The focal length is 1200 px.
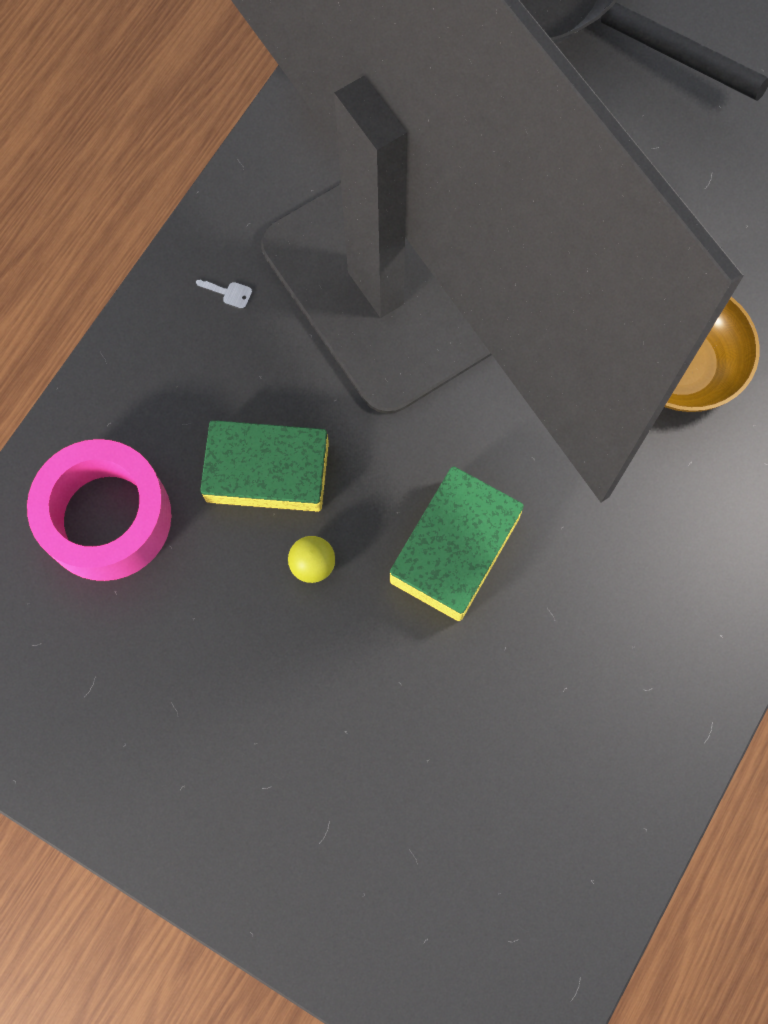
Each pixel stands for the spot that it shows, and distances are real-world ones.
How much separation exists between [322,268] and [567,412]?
33.8 centimetres

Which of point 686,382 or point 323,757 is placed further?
point 686,382

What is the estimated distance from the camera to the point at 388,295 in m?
1.053

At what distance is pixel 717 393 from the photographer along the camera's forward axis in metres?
1.060

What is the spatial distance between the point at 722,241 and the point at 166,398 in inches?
21.01

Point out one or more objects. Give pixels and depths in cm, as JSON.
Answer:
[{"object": "ball", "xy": [311, 559], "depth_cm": 99.5}, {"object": "sponge", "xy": [455, 543], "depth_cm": 99.9}]

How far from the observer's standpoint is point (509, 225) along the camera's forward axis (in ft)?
2.507

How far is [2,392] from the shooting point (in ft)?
6.766

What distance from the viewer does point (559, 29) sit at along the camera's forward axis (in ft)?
3.860

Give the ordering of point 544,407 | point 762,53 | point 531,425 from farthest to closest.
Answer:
point 762,53 → point 531,425 → point 544,407

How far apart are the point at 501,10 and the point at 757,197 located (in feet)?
1.952

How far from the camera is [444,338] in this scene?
108.1 centimetres

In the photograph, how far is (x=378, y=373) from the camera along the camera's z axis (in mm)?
1072

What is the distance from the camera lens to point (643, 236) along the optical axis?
0.613 m

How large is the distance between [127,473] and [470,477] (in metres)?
0.292

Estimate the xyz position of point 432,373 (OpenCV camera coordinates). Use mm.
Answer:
(43, -124, 1072)

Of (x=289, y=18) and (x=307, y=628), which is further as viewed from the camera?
(x=307, y=628)

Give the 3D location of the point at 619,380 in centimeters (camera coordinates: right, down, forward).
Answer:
(14.7, -8.2, 74.7)
